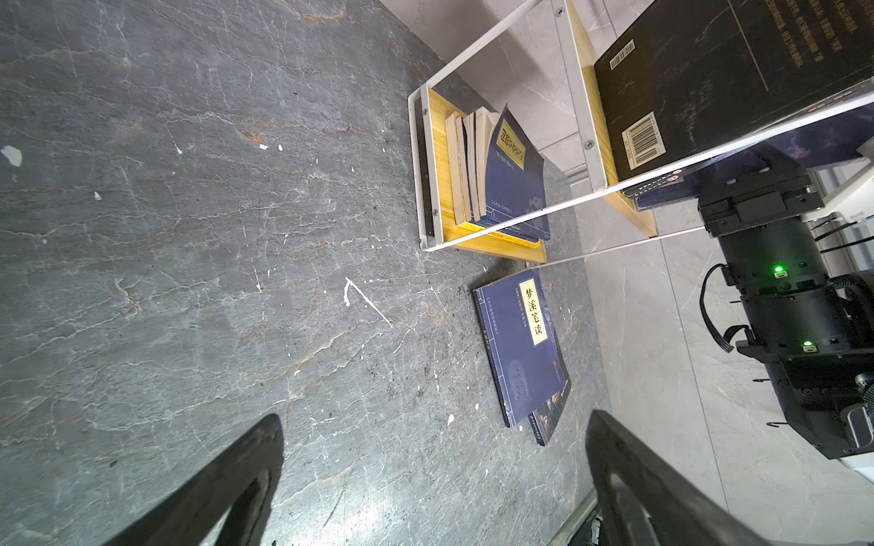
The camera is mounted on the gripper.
If the photo were mistakenly rotated 180 degrees and then flipped left-to-right, which side of centre would the barcode seen at (626, 50) be on, left or right?
Answer:
right
If the gripper shifted slightly left, as seen from its camera, would its distance to the barcode seen at (626, 50) become larger or smaller?
Answer:
larger
Of the barcode seen at (626, 50) and the yellow title label seen at (529, 289), is the barcode seen at (626, 50) the one that isn't nearer the camera?
Answer:
no
